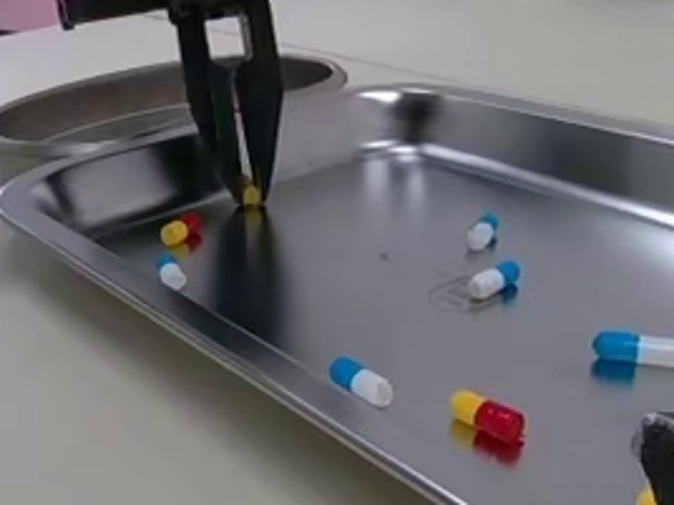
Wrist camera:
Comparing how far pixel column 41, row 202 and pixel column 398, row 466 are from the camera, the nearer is pixel column 398, row 466.
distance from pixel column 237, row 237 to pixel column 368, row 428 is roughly 168 millimetres
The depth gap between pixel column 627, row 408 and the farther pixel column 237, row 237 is 111 millimetres.
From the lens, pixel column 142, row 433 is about 241 millimetres away.
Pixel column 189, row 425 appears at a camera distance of 244 millimetres.
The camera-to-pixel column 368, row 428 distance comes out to 204 millimetres.
